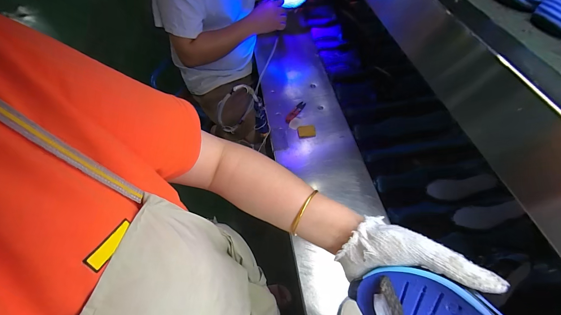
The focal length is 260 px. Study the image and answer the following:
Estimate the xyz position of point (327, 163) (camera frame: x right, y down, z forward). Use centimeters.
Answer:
(13.2, 1.8, 72.2)

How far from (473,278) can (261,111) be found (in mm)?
561

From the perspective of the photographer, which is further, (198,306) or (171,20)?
(171,20)

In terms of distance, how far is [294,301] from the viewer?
1.13 m

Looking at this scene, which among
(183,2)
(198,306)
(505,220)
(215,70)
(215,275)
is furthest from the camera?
(215,70)

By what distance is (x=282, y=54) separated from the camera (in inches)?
39.01

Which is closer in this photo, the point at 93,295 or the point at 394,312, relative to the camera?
the point at 93,295

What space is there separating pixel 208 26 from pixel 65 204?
2.702 feet

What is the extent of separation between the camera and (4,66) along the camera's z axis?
14.5 cm

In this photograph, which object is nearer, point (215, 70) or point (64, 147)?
point (64, 147)

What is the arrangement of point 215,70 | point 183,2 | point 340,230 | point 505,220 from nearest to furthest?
point 340,230 → point 505,220 → point 183,2 → point 215,70

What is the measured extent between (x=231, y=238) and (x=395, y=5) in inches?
34.61

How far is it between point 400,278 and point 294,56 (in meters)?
0.92

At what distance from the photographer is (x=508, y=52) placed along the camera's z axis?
29.6 centimetres

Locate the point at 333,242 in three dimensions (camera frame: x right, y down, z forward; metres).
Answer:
(0.060, 0.096, 0.290)

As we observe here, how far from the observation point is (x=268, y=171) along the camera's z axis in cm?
31.7

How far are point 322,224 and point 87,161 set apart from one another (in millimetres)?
223

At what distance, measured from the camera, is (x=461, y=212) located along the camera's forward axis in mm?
624

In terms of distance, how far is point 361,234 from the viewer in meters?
0.27

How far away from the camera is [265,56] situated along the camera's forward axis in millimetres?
1040

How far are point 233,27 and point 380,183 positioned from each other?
0.66 meters

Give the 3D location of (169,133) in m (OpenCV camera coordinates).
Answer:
(-0.108, -0.024, 0.251)

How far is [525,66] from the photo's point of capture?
0.911ft
